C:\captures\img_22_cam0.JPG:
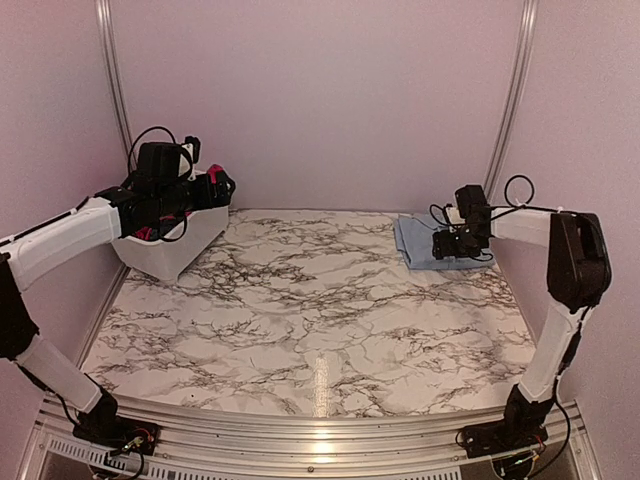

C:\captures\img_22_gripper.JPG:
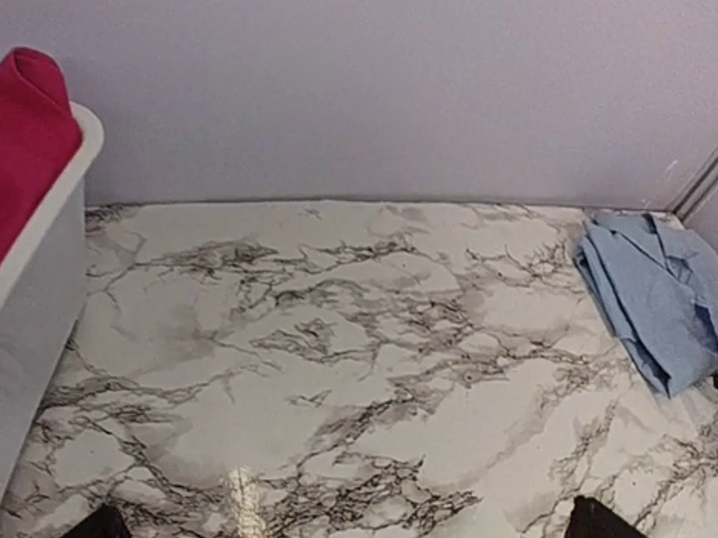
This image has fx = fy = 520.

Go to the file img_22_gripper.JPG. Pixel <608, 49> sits 0.470 metres from the camera.
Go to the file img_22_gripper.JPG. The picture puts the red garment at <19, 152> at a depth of 0.239 metres.
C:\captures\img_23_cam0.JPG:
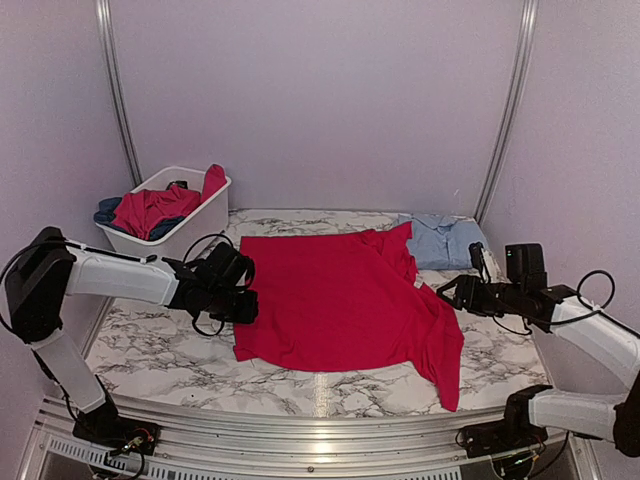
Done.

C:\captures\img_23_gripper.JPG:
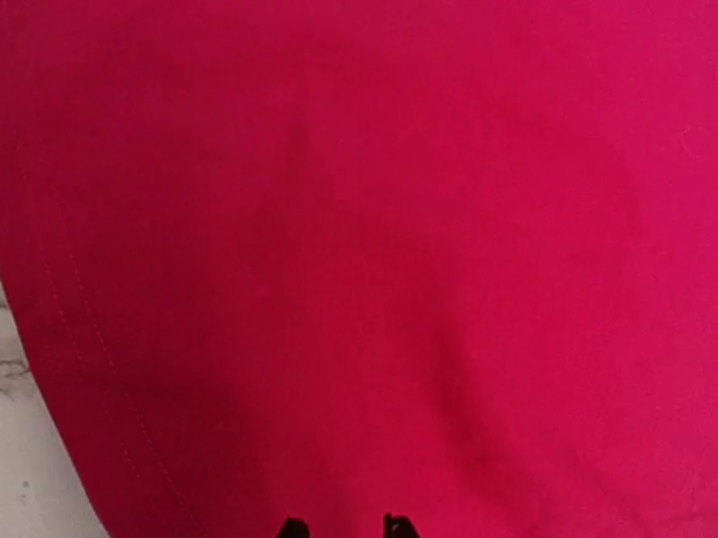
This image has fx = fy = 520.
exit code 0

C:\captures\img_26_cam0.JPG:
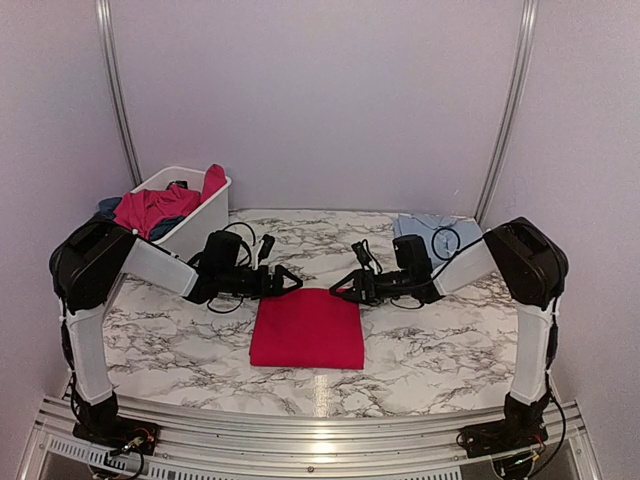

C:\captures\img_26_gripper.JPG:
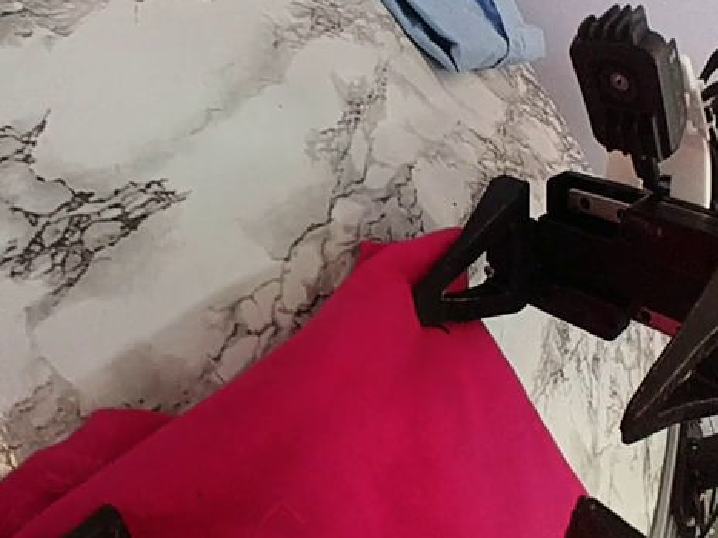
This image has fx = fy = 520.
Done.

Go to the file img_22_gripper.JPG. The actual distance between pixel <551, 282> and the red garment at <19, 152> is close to 0.518 metres.
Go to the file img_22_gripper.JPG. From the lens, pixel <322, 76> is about 0.417 metres away.
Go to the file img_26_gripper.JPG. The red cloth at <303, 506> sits 0.136 metres from the camera.
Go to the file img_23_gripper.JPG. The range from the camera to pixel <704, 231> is 0.175 metres.
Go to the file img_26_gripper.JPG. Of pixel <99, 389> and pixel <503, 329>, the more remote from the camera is pixel <503, 329>.
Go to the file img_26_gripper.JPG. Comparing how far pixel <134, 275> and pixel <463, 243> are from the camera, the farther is pixel <463, 243>.
